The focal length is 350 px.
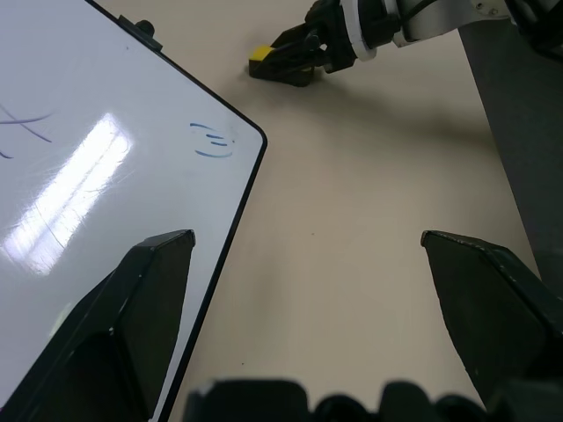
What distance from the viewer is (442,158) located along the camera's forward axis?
0.333 metres

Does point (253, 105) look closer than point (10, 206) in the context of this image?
No

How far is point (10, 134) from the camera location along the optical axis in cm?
15.1

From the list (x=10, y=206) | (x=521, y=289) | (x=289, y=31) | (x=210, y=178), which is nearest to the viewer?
(x=521, y=289)

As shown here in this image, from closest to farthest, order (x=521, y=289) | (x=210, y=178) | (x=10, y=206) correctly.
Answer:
1. (x=521, y=289)
2. (x=10, y=206)
3. (x=210, y=178)

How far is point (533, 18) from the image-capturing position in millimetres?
253

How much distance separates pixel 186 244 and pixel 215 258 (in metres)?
0.112

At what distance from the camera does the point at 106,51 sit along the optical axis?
0.647 ft

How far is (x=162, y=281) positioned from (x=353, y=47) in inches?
11.16

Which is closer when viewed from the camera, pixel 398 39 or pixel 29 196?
pixel 29 196

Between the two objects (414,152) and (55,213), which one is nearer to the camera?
(55,213)

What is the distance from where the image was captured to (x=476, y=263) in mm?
77

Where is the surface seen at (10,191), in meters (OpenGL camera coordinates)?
(-0.114, 0.009, -0.144)

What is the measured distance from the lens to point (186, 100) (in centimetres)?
23.4

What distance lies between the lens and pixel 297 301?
9.11 inches

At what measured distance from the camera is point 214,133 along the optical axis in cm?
24.4

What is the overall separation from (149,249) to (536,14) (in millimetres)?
317

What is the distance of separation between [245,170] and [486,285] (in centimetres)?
19.7

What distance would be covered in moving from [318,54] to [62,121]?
0.726ft

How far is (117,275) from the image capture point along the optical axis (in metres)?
0.068

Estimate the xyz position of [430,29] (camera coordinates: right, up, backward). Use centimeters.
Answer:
(12.1, 14.9, -27.8)

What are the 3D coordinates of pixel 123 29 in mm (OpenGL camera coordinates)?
(-97, 114, -212)

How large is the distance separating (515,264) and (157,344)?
77 millimetres
